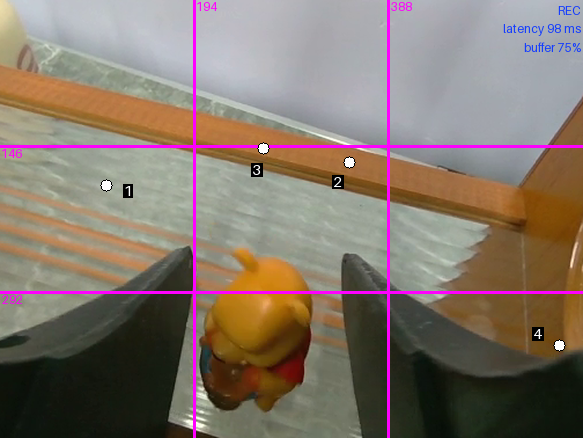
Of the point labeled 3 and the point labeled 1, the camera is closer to the point labeled 3.
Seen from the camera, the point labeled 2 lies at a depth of 18.6 centimeters.
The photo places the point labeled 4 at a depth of 13.3 centimeters.
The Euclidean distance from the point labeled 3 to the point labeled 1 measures 23.4 centimeters.
